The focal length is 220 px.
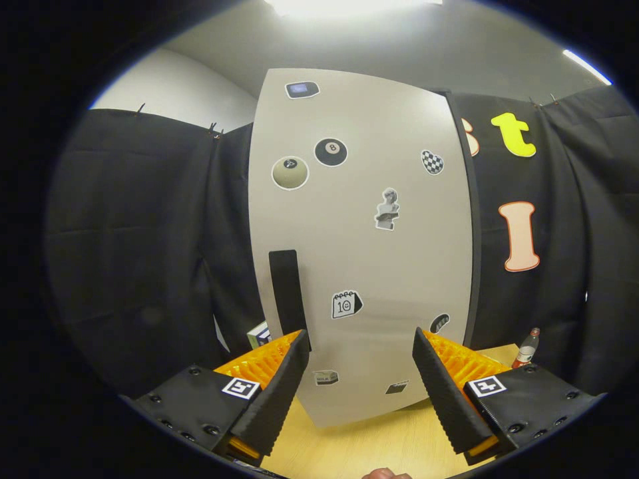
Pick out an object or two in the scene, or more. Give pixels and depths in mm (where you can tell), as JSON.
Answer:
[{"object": "wooden table", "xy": [359, 446]}, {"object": "dark vertical handle", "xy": [285, 290]}, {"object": "small bottle", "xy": [526, 348], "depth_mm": 349}, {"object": "small box", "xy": [258, 335], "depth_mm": 573}, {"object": "shoe cabinet", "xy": [359, 253]}]

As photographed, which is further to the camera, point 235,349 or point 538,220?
point 235,349

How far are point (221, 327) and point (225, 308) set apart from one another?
0.140 metres

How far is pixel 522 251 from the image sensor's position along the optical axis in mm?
558

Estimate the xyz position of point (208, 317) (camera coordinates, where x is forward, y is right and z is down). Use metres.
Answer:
(0.867, -0.542, 0.399)

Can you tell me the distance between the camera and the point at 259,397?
0.066 metres

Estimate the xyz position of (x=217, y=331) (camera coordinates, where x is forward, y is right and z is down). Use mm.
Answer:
(917, -537, 505)

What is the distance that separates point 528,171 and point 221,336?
1.665m

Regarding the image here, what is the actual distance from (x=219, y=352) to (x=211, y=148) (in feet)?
3.732

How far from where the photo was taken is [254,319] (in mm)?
896

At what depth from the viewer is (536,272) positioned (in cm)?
52.2

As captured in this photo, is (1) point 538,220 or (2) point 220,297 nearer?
(1) point 538,220

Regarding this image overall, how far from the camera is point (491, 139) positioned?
0.601 m

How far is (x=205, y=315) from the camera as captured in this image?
0.857 m

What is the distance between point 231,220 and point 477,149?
108.4cm

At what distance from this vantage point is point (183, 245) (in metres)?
0.815

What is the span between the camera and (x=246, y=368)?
3.68 inches

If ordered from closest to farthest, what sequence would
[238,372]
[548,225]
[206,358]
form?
[238,372], [548,225], [206,358]
